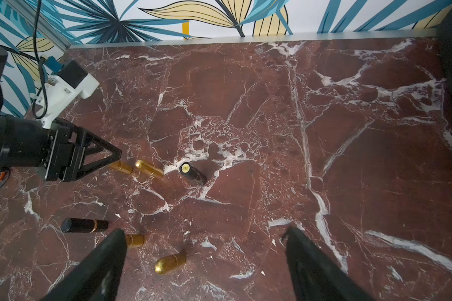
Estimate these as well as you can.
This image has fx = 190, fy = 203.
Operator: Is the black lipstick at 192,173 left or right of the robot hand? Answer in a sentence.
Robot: In this image, the black lipstick at 192,173 sits on the gripper's left.
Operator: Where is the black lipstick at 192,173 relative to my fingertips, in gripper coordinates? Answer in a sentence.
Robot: You'd move 1.9 centimetres to the left, 9.3 centimetres down and 16.2 centimetres forward.
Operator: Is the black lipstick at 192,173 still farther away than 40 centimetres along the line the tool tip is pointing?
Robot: no
